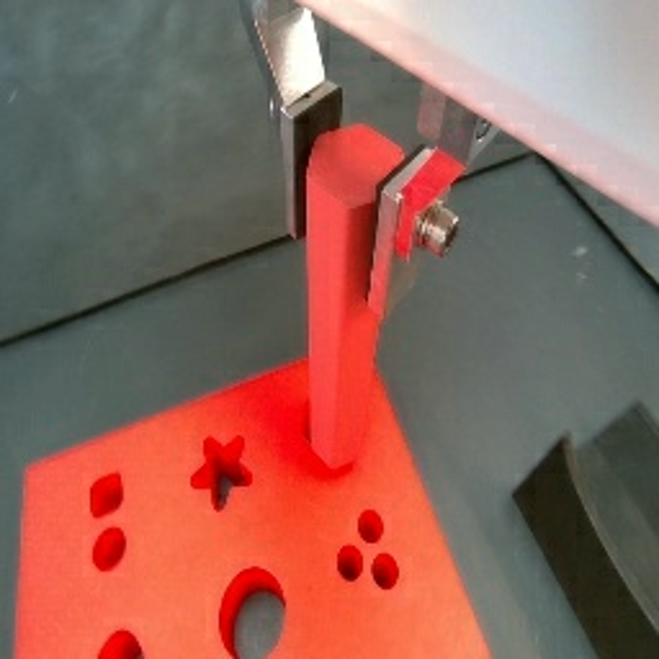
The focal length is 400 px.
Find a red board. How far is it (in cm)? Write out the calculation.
Pixel: (127, 549)
Edges: (24, 510), (431, 510)
Apparent size = 431 − 24 = 407 px
True size ≈ 24.2 cm
Distance = focal length × true size ÷ apparent size = 400 × 24.2 ÷ 407 = 23.8 cm
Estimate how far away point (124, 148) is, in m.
0.351
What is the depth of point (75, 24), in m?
0.329
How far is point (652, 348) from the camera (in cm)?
36.3
